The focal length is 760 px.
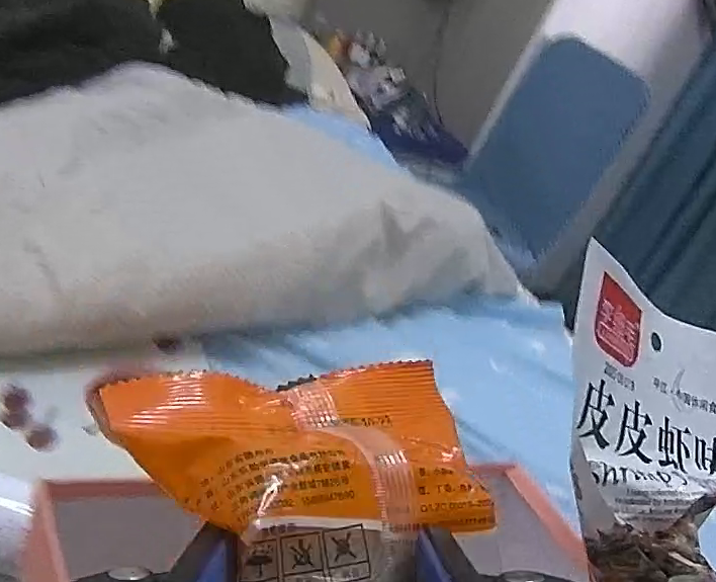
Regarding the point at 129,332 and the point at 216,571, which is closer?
the point at 216,571

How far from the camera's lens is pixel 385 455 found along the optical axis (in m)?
0.157

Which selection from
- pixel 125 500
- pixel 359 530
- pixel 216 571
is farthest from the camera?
pixel 125 500

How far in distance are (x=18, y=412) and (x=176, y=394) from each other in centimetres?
41.4

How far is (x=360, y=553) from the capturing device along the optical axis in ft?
0.473

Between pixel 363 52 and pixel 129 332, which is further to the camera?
pixel 363 52

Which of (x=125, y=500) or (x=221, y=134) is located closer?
(x=125, y=500)

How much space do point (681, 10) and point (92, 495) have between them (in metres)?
2.283

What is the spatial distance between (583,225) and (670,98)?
541 millimetres

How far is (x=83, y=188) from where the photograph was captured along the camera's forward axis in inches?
25.77

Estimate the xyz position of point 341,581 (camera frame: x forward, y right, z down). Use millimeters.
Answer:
(142, -3, 57)

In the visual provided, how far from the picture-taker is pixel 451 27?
214.3 cm

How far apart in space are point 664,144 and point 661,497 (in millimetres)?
2419

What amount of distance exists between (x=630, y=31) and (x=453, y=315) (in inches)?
59.15

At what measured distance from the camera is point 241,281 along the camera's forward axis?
65.8 centimetres

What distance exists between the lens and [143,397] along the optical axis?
0.523 ft

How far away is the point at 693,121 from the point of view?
2.313m

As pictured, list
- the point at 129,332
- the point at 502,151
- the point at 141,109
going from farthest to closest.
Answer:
the point at 502,151 > the point at 141,109 > the point at 129,332

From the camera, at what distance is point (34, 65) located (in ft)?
2.421

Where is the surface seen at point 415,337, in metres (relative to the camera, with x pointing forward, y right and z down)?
(0.870, 0.066, 0.053)

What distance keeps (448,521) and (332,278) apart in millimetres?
601

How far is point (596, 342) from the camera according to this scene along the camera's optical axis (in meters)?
0.243

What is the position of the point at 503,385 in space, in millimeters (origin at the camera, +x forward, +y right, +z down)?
(874, 170, 108)
